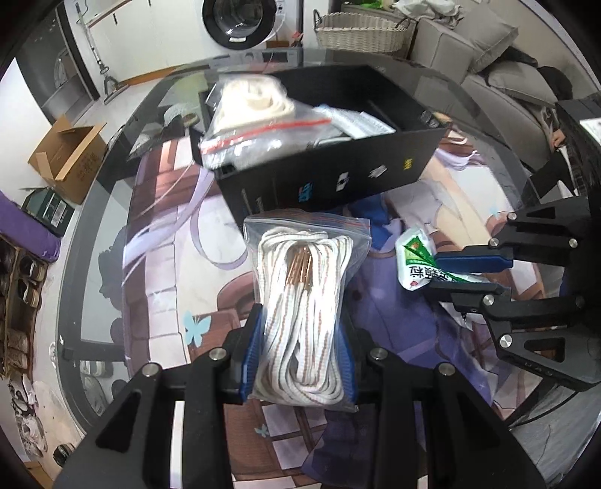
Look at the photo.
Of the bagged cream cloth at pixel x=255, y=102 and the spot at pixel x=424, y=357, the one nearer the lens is the bagged cream cloth at pixel x=255, y=102.
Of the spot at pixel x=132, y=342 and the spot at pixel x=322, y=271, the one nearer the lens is the spot at pixel x=322, y=271.
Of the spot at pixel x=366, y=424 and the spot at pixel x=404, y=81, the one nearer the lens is the spot at pixel x=366, y=424.
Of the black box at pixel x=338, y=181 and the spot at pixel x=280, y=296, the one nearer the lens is the spot at pixel x=280, y=296.
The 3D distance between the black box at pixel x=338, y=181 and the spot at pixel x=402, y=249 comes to 64 mm.
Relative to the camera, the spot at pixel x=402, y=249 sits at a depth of 149 mm.
